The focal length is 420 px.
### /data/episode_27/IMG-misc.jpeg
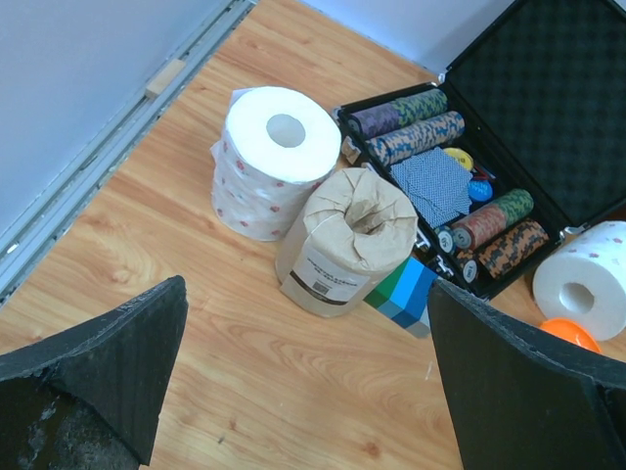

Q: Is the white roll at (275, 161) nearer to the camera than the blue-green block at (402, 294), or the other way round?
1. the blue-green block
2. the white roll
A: 2
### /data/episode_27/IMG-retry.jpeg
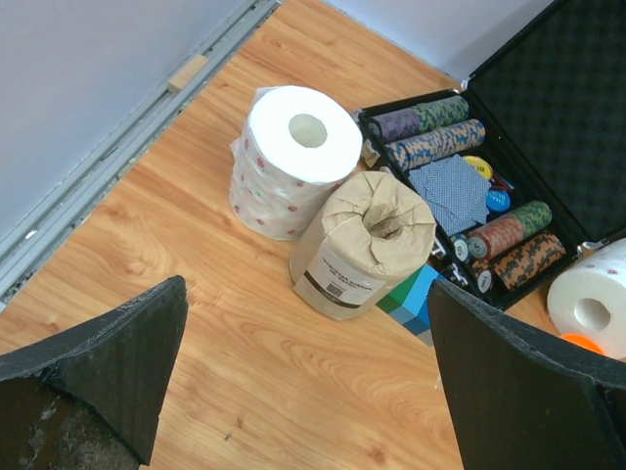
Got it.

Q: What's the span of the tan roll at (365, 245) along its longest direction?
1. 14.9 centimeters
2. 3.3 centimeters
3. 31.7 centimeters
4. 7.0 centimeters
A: 1
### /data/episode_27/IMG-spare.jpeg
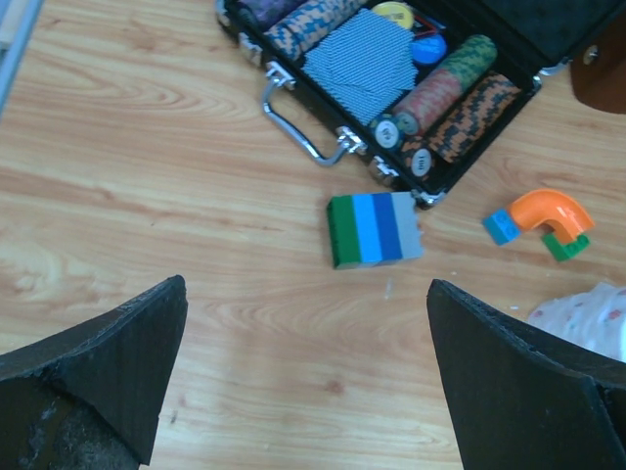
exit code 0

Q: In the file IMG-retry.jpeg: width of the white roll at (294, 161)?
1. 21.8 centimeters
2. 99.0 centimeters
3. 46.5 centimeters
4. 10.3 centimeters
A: 4
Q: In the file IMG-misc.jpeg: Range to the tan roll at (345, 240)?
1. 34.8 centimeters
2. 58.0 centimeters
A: 1
